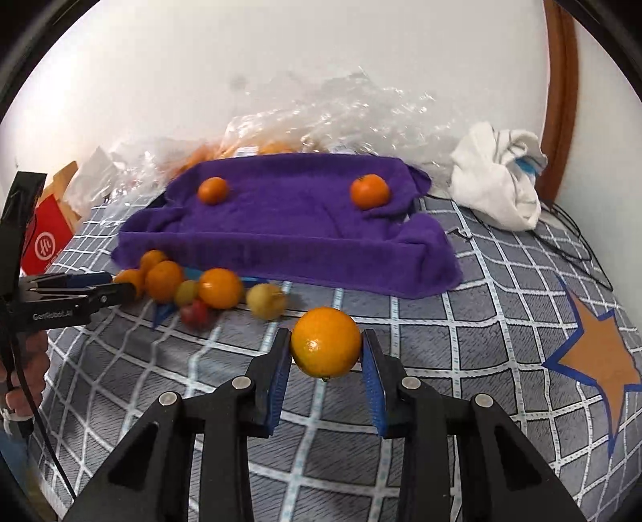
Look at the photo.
2 cm: is the glossy orange fruit at pixel (368, 191) wider than that? Reply YES or NO. Answer: YES
How wide must the gripper open to fit around the small pale yellow fruit at pixel (266, 301)? Answer: about 2.8 cm
Compute the norm of the vector from the small pale yellow fruit at pixel (266, 301) to the glossy orange fruit at pixel (368, 191). Answer: about 15.9 cm
